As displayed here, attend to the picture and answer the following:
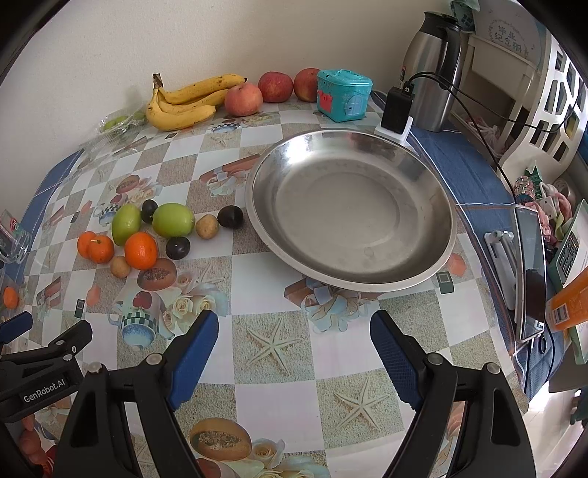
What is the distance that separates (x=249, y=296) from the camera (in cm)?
19.5

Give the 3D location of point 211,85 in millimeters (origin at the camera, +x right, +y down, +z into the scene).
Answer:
(-167, -318, 363)

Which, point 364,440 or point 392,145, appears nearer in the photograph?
point 364,440

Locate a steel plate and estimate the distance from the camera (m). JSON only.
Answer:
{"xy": [349, 210], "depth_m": 0.248}

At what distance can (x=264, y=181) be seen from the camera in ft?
0.811

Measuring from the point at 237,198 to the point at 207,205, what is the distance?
0.123ft

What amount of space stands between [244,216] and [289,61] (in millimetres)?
418

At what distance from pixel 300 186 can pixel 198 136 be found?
221 millimetres

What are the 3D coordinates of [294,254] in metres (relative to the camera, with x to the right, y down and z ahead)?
(0.000, 0.014, 0.203)

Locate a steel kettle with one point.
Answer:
(433, 69)

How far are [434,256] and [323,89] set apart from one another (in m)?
0.322

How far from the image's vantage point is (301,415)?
0.449ft

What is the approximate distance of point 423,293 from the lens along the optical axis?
191 mm

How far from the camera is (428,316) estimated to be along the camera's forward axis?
17.8 cm

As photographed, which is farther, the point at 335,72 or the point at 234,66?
the point at 234,66

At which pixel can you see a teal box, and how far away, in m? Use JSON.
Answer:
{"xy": [343, 95], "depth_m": 0.309}

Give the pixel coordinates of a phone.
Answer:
(529,271)

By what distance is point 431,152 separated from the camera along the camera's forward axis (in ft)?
1.056

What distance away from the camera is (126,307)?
183 mm

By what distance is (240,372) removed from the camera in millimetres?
157
